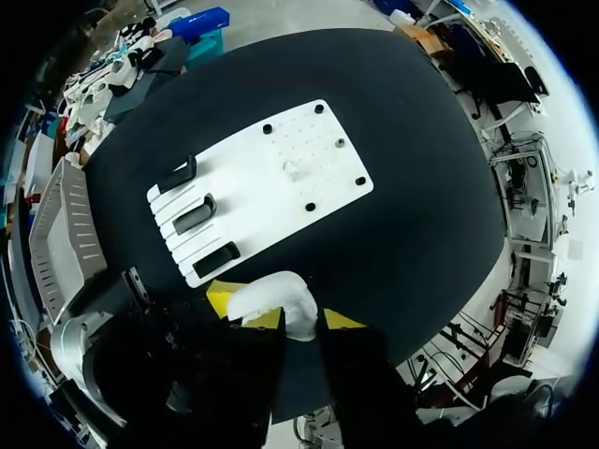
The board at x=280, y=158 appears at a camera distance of 24 cm.
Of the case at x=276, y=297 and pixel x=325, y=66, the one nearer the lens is the case at x=276, y=297.
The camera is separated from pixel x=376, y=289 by 29 cm.
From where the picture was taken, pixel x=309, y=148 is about 25 cm away.
